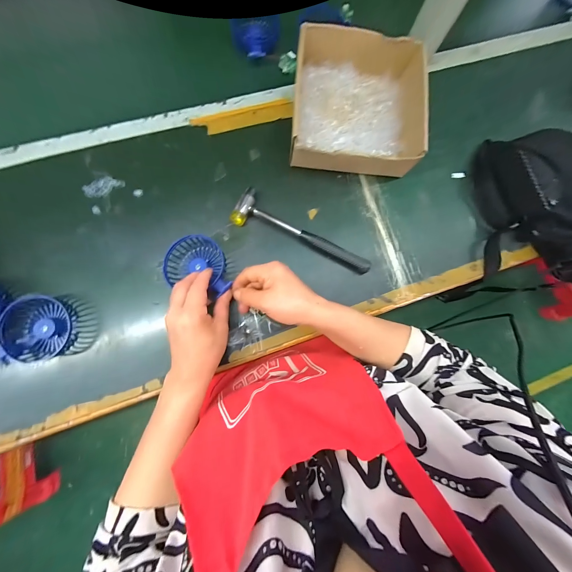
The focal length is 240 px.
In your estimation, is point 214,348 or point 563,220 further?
point 563,220

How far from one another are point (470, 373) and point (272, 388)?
233mm

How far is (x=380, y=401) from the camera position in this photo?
0.810 feet

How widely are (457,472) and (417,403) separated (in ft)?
0.205

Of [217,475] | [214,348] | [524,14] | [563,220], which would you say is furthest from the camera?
[524,14]

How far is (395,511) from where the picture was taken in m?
0.190

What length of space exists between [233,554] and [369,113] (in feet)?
1.907

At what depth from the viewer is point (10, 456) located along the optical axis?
777mm

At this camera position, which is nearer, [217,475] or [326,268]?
[217,475]

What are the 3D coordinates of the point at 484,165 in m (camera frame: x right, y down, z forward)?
(0.351, -0.212, 0.429)

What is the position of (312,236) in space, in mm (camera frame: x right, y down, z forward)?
(43, -79, 388)

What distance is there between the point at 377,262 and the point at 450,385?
20.5 cm

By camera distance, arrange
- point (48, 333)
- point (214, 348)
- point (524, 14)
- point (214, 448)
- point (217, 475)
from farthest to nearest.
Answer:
1. point (524, 14)
2. point (48, 333)
3. point (214, 348)
4. point (214, 448)
5. point (217, 475)

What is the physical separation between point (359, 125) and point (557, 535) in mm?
506

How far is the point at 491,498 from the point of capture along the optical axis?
17.1cm

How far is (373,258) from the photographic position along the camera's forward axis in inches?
16.22

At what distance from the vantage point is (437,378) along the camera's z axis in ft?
0.972

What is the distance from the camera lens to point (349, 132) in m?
0.413

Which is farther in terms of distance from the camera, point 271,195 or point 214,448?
point 271,195

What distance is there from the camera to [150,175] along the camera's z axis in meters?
0.395

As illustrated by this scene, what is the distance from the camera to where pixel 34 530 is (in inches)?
37.11

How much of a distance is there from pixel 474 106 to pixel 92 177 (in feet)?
2.224

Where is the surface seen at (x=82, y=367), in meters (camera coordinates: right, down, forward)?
(-0.295, 0.118, 0.352)
